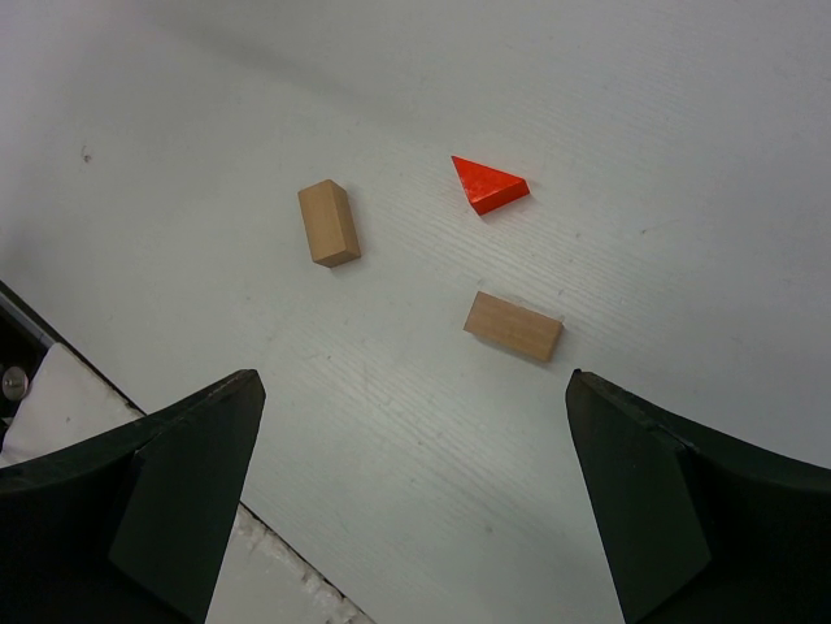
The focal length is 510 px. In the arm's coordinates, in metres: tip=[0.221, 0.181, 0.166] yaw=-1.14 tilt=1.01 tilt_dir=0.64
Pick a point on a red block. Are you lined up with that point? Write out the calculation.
Red block: pixel (488, 187)
Going straight down, the gripper lands at: (501, 375)
Offset right in the picture ≈ 0.000 m
Offset up in the picture ≈ 0.107 m
Picture right, in the arm's axes = (cos(yaw), sin(yaw)) = (cos(-1.14), sin(-1.14)) = (0.418, -0.909)
Picture up, in the arm's axes = (-sin(yaw), cos(yaw)) = (0.909, 0.418)
Move = offset right × picture right + offset up × picture up = 0.000 × (0.418, -0.909) + 0.107 × (0.909, 0.418) = (0.097, 0.045) m
New position = tip + move = (0.221, 0.181) + (0.097, 0.045) = (0.318, 0.226) m
Distance to move = √(0.097² + 0.045²) = 0.107 m
Lined up (within 0.02 m)? 0.107 ≥ 0.02, so no
